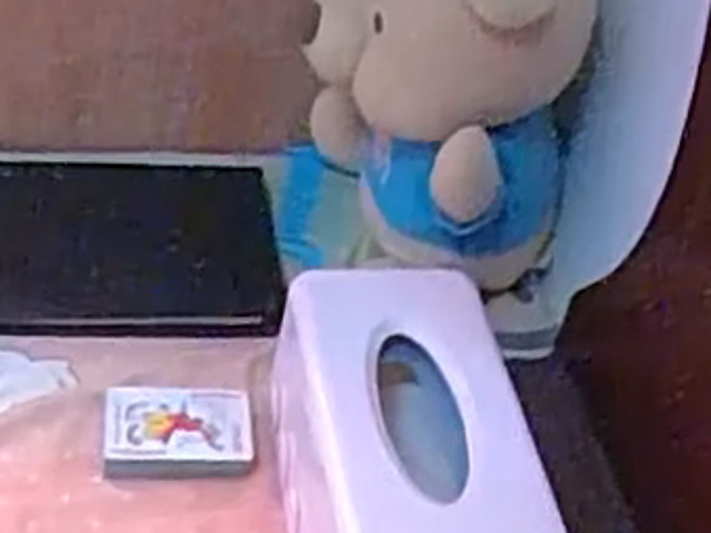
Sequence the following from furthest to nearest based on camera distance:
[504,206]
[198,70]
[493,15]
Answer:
[198,70], [504,206], [493,15]

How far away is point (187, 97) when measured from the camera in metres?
1.07

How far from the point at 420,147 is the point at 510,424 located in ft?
0.69

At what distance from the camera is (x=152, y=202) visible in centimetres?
100.4

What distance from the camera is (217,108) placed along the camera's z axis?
42.39 inches

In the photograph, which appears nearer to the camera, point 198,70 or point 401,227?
point 401,227

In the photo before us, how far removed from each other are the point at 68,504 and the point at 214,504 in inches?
3.35

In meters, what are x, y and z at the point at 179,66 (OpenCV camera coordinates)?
(-0.134, -0.153, 1.047)

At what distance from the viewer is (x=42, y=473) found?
2.679ft

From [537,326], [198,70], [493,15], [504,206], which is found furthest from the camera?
[198,70]

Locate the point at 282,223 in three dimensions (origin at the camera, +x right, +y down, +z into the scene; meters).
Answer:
(-0.052, -0.031, 0.989)

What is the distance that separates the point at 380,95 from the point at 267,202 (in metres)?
0.18

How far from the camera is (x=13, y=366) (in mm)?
883

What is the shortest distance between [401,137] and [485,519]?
270mm

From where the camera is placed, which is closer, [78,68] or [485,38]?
[485,38]

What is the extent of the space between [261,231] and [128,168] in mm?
119

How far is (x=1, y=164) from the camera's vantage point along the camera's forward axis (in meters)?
1.00

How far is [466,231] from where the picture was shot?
0.88m

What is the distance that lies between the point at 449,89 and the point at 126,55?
312 millimetres

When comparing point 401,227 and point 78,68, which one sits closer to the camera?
point 401,227

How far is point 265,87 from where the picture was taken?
107.6 cm

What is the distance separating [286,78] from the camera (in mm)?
1078

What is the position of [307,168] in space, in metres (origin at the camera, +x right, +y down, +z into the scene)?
(-0.036, -0.073, 1.028)
